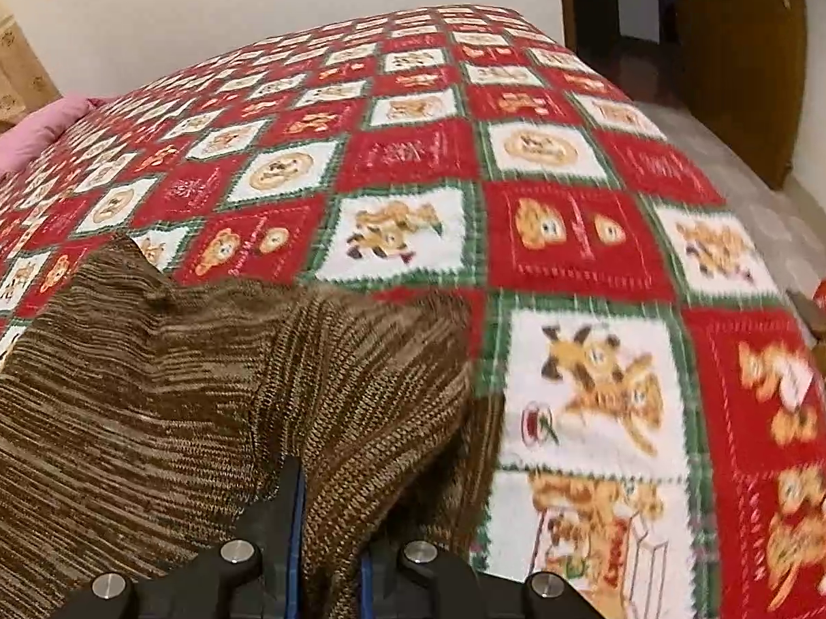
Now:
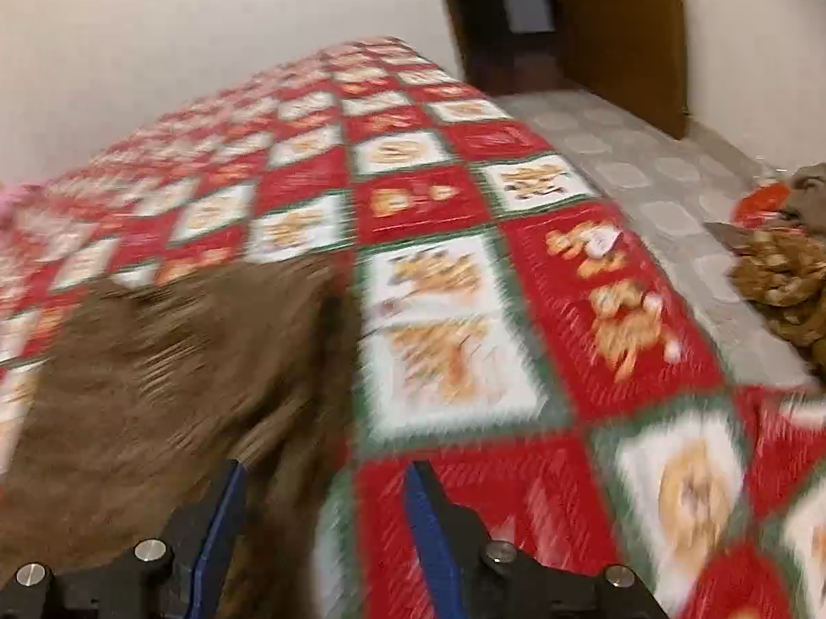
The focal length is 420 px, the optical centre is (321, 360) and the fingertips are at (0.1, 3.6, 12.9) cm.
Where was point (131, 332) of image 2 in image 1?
[132, 361]
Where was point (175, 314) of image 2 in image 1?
[206, 367]
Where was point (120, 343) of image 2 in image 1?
[115, 378]
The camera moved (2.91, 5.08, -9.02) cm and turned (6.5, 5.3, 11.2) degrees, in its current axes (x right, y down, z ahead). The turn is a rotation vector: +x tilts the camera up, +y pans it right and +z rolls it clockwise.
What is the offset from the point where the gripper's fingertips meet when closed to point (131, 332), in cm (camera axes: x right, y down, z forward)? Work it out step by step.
In image 1: (132, 361)
Lens distortion: small
Without the rotation = (132, 361) rotated by (-6.5, -5.3, -11.2) degrees = (90, 453)
Disparity in y = 453 - 332 = 121 px
Pixels from centre = 453 - 360 = 93 px
Depth = (focal length * move down - pixels from centre * move ahead) / disparity = (420 * 5.08 - 93 * (-9.02)) / 121 = (2133.6 - (-838.86)) / 121 = 2972.46 / 121 = 24.6 cm
Right of the camera: about -12.0 cm
Down from the camera: about -1.8 cm
Offset = (right, down, depth) - fingertips = (-12.0, -1.8, 24.6) - (0.1, 3.6, 12.9) = (-12.1, -5.4, 11.7) cm
Is that point where the fingertips would close? no
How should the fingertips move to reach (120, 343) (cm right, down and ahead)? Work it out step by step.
In image 1: (115, 378)
Lens distortion: large, but it has little effect on this depth
Without the rotation = (115, 378) rotated by (-6.5, -5.3, -11.2) degrees = (73, 475)
Disparity in y = 475 - 343 = 132 px
Pixels from centre = 475 - 360 = 115 px
Depth = (focal length * move down - pixels from centre * move ahead) / disparity = (420 * 5.08 - 115 * (-9.02)) / 132 = (2133.6 - (-1037.3)) / 132 = 3170.9 / 132 = 24.0 cm
Right of the camera: about -12.6 cm
Down from the camera: about -1.1 cm
Offset = (right, down, depth) - fingertips = (-12.6, -1.1, 24.0) - (0.1, 3.6, 12.9) = (-12.7, -4.7, 11.1) cm
Is that point where the fingertips would close? no
